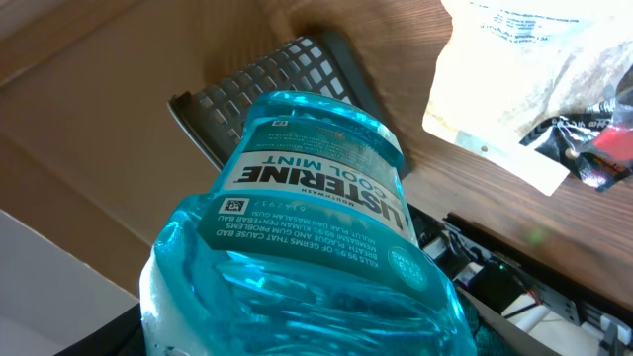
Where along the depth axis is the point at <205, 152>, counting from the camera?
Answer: 45.1 centimetres
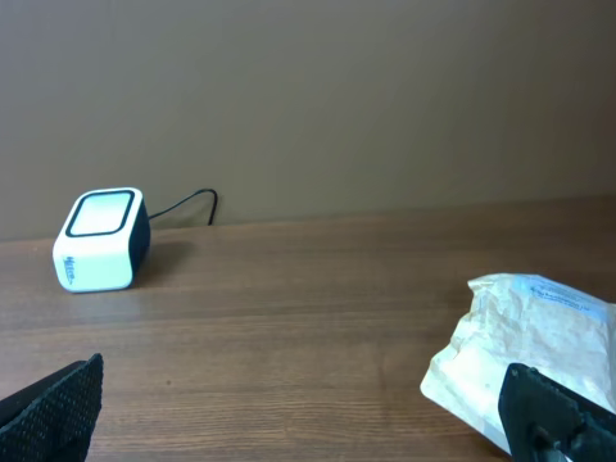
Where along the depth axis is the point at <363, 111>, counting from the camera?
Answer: 57.6 centimetres
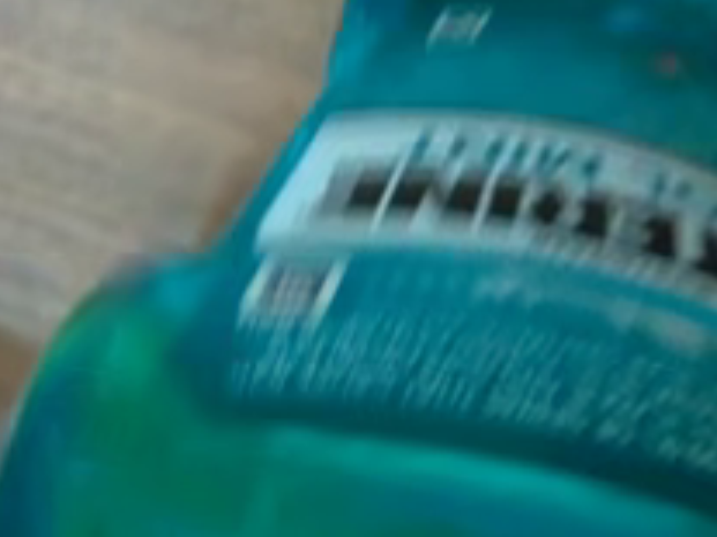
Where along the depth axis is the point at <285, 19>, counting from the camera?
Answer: 18.5 centimetres
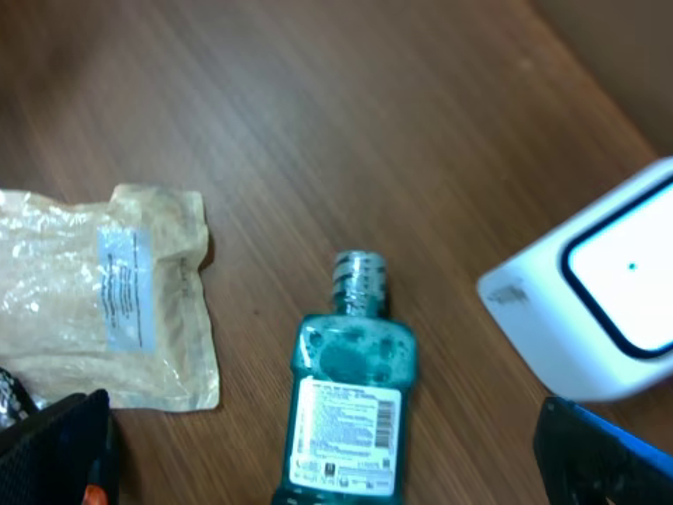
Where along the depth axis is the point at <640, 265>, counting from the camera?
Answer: 24.0 centimetres
